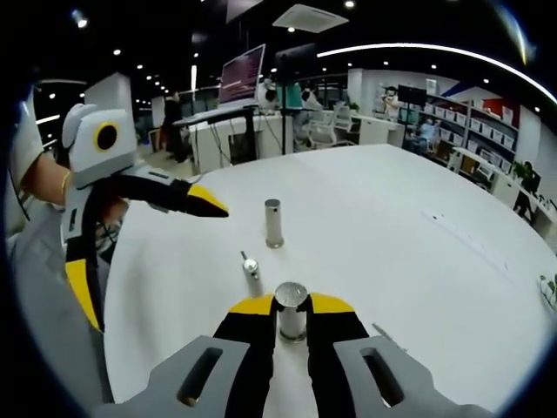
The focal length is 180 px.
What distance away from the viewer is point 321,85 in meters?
4.811

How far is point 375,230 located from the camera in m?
0.275

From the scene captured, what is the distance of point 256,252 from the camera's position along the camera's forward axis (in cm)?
24.3

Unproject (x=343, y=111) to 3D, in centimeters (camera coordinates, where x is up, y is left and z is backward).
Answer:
(202.5, -111.6, -314.7)

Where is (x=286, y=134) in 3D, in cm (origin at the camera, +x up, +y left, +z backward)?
(90.4, 0.4, -199.3)

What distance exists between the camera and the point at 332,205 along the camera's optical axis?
1.111 ft

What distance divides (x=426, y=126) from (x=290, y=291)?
503.8 centimetres

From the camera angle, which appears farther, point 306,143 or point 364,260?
point 306,143

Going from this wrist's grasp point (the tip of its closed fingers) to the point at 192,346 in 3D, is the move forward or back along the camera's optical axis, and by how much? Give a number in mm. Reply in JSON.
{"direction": "back", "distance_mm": 78}

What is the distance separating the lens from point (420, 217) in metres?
0.303

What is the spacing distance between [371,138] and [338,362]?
366.6 cm

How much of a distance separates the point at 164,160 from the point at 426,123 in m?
6.467

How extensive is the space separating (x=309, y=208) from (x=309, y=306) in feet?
0.793

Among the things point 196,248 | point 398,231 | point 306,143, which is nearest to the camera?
point 196,248

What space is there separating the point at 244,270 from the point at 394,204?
33.7 cm

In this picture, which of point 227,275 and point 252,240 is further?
point 252,240

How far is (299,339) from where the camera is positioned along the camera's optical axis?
0.440 ft

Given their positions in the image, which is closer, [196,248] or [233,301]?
[233,301]

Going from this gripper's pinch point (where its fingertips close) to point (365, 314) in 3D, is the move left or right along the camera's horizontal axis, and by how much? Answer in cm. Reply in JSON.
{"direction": "right", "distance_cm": 7.8}

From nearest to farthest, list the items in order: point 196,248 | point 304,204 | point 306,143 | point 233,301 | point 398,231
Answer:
point 233,301
point 196,248
point 398,231
point 304,204
point 306,143

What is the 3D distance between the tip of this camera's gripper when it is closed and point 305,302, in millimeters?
24

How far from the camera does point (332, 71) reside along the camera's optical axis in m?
4.653

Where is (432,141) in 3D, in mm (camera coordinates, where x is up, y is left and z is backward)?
(1725, -3496, -3177)

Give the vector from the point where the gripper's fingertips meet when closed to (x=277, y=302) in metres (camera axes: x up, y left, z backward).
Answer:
(0.007, 0.010, 0.021)

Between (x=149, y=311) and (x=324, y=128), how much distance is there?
7.957ft

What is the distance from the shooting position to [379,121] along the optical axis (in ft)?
9.282

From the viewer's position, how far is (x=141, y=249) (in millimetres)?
233
